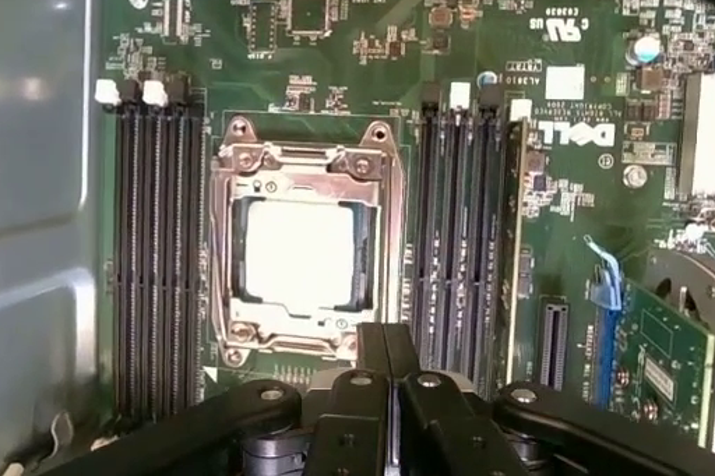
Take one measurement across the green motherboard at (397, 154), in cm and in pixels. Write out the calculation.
Physical span ≈ 22.4 cm
Endpoints: (103, 133), (682, 175)
Span in pixels = √((682 - 103)² + (175 - 133)²) = 581 px
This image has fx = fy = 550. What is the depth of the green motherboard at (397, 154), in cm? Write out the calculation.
Depth = focal length × physical span / span in pixels = 550 × 22.4 / 581 = 21.2 cm
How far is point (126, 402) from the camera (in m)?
0.235
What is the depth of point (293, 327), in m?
0.215
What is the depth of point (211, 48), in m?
0.221
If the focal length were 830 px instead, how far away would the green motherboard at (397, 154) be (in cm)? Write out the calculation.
Depth = focal length × physical span / span in pixels = 830 × 22.4 / 581 = 32.0 cm
